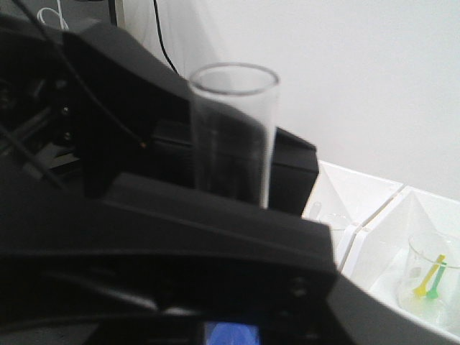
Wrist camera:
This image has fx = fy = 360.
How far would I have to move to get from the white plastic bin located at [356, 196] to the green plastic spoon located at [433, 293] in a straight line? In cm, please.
20.1

